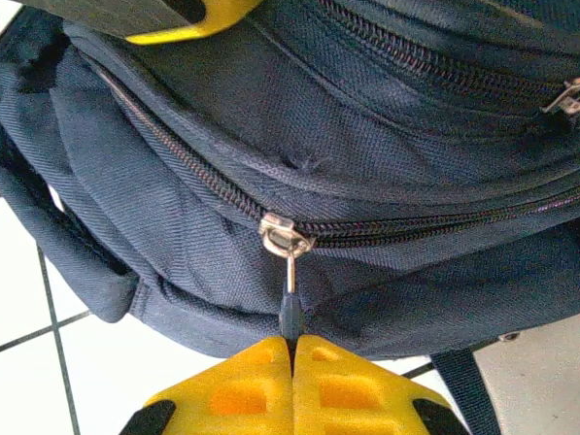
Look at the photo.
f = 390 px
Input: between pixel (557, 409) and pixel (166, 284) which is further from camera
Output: Pixel (557, 409)
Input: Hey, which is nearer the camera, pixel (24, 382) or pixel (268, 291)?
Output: Pixel (268, 291)
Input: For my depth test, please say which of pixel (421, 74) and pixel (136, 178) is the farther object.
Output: Pixel (136, 178)
